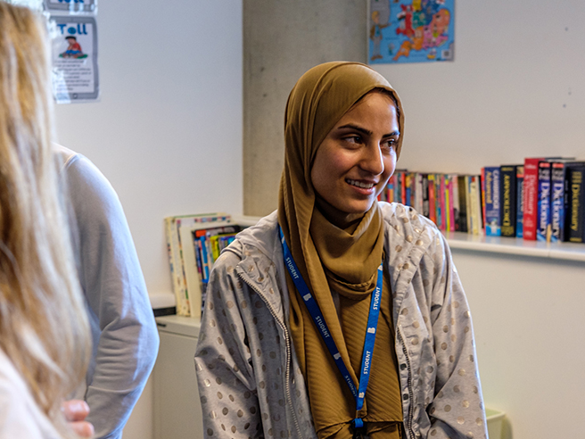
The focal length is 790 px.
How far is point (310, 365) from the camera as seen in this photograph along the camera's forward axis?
1.67 m

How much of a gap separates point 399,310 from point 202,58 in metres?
2.32

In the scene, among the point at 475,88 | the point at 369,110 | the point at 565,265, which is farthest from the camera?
the point at 475,88

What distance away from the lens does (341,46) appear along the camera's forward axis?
12.1 ft

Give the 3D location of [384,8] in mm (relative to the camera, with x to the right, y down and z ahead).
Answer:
(431, -985, 3677)

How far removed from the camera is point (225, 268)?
1.69 meters

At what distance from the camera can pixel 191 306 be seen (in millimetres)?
3585

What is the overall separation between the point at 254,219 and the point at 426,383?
2.12 metres

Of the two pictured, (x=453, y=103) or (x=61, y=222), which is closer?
(x=61, y=222)

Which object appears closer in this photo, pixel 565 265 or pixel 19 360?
pixel 19 360

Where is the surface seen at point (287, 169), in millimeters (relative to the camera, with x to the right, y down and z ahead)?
(-11, -115, 1820)

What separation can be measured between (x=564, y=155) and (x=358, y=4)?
1234 mm

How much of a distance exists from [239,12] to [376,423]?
2.65 m

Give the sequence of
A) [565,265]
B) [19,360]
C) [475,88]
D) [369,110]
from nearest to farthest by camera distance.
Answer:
[19,360], [369,110], [565,265], [475,88]

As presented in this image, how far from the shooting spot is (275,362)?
5.54 feet

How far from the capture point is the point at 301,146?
179 centimetres

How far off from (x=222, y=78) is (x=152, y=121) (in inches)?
18.3

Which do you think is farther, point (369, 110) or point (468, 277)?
point (468, 277)

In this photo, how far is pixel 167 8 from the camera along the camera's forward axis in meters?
3.57

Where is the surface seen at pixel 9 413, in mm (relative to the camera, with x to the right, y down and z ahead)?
(-228, 156, 631)

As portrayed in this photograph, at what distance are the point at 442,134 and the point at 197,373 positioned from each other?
7.13 ft

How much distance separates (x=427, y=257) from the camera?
1.77 m

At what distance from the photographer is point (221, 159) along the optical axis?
3821 mm
